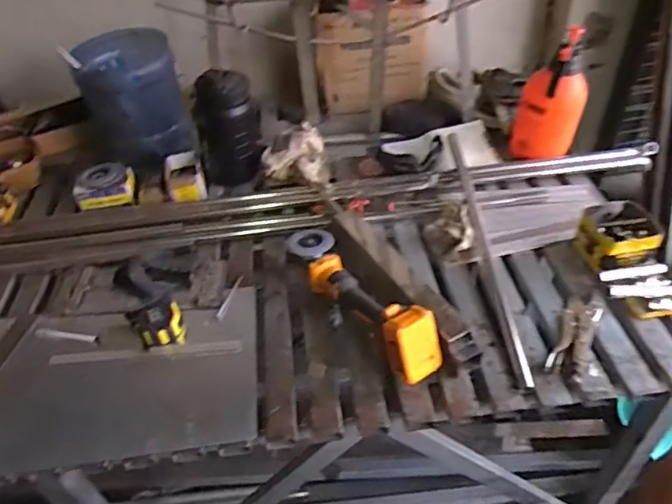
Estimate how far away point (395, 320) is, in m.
0.966
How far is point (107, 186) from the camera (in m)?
1.281
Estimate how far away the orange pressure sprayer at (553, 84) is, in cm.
129.8
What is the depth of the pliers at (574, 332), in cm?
96.5
